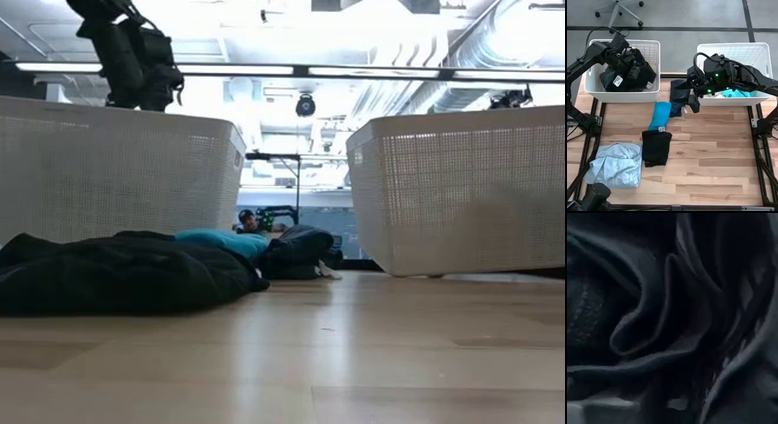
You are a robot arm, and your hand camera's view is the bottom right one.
Between the spot at pixel [598, 315] and the black fabric at [682, 320], what's the distance, in cm?
Answer:
4.2 centimeters.
In the actual world, the spot at pixel [752, 406] is how far from the spot at pixel [726, 278], in cm?
Answer:
4.7 centimeters.
What distance separates the spot at pixel [592, 269] from the camera, in cm?
Answer:
10.8 centimeters.
Which one is closer up, the spot at pixel [602, 279] or the spot at pixel [733, 405]?
Answer:
The spot at pixel [733, 405].
From this vantage point, how far off is the black fabric at [682, 320], in cm?
Answer:
9.9 centimeters.
